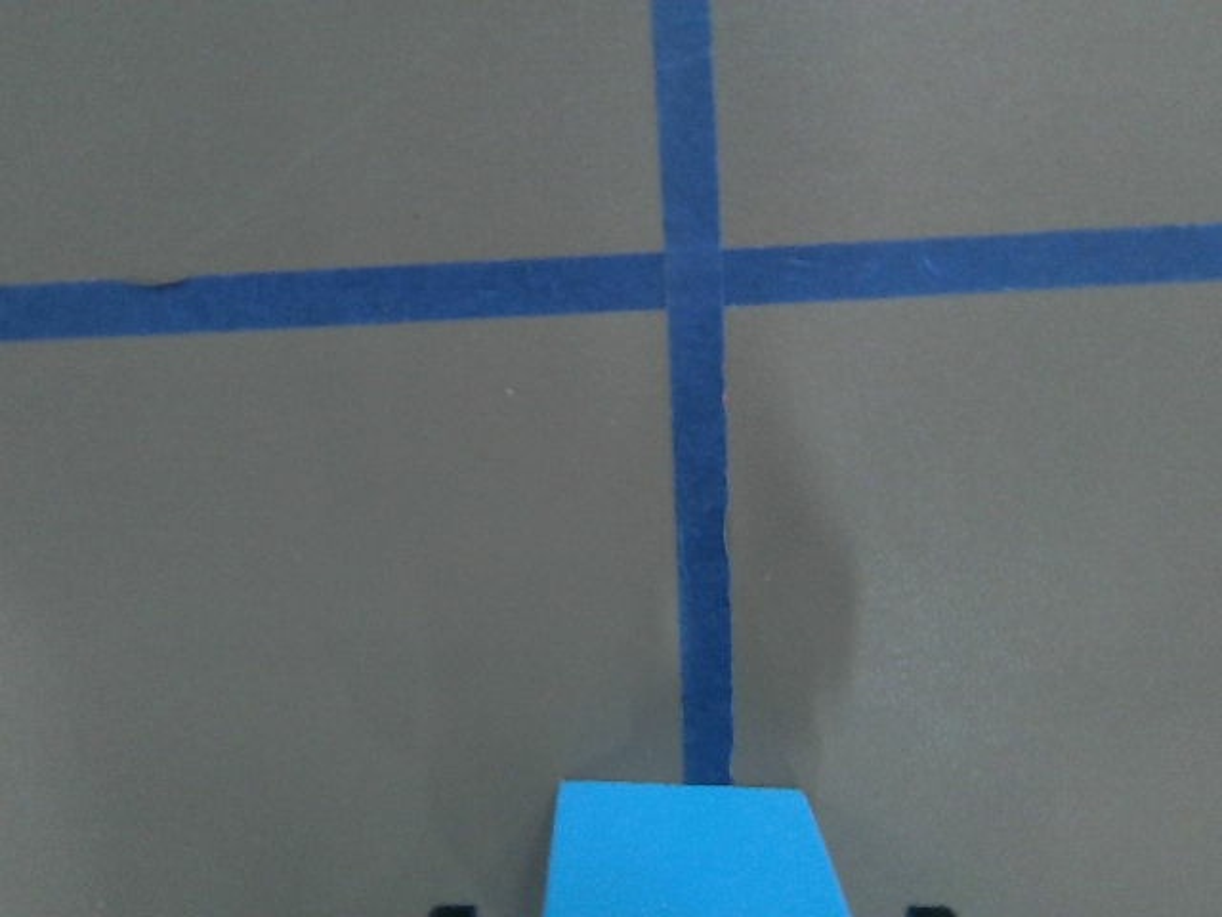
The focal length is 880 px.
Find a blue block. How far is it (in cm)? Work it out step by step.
Location: (638, 849)
Edges: (552, 849), (825, 849)
Span in the image = 825 - 552 = 273 px
Real span ≈ 4.8 cm
Distance from the camera = focal length * real span / span in the image = 880 * 4.8 / 273 = 15.5 cm
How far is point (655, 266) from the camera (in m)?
0.160
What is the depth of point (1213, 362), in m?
0.163
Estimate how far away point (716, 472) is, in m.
0.167
